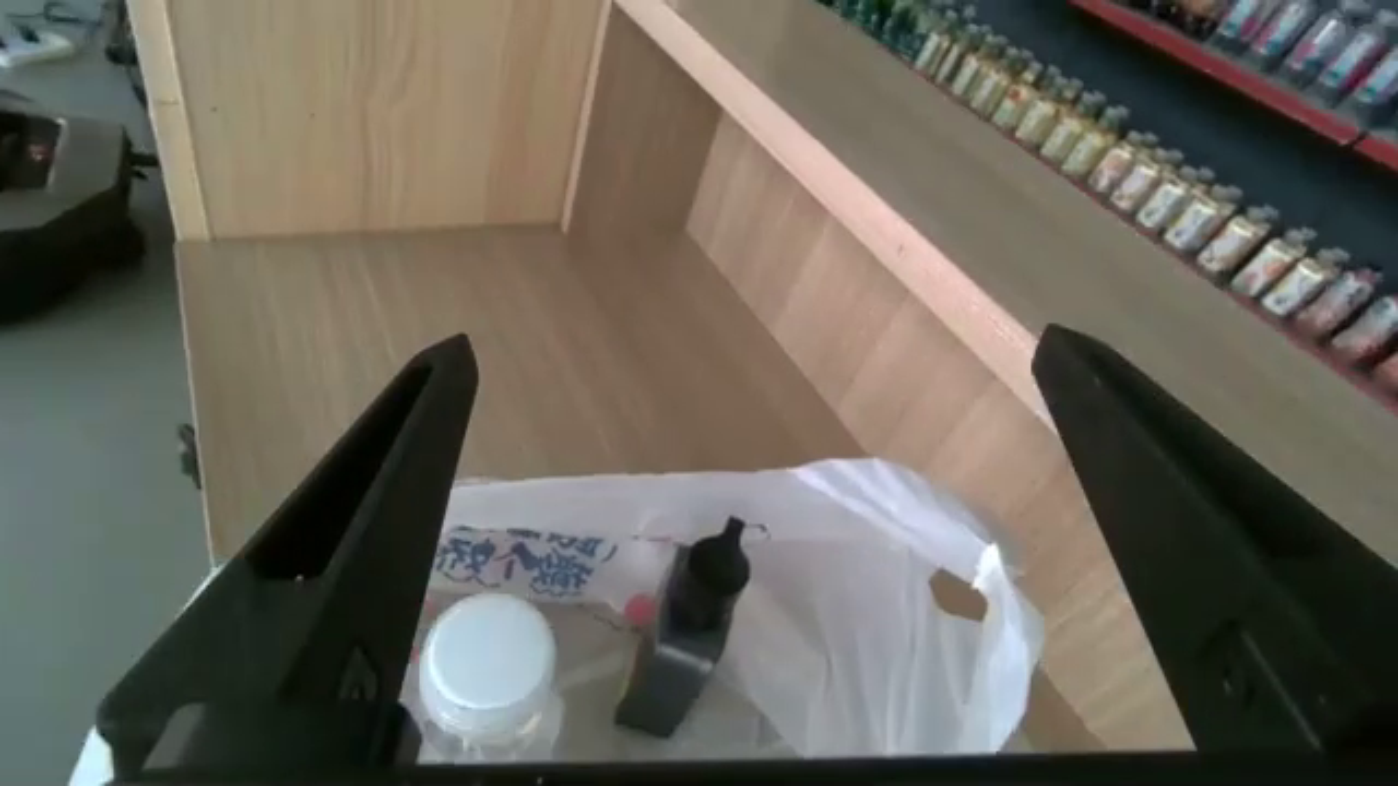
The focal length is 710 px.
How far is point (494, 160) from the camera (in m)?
0.64
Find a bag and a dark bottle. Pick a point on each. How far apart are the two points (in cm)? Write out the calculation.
Bag: pixel (877, 677), depth ≈ 34.5 cm
Dark bottle: pixel (686, 636), depth ≈ 33.7 cm
Difference in the image plane ≈ 9.5 cm
Depth difference = 34.5 - 33.7 = 0.8 cm
Straight-line distance = √(difference in the image plane² + depth difference²) = √(9.5² + 0.8²) = 9.5 cm
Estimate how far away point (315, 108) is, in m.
0.55
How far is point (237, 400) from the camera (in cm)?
48.8
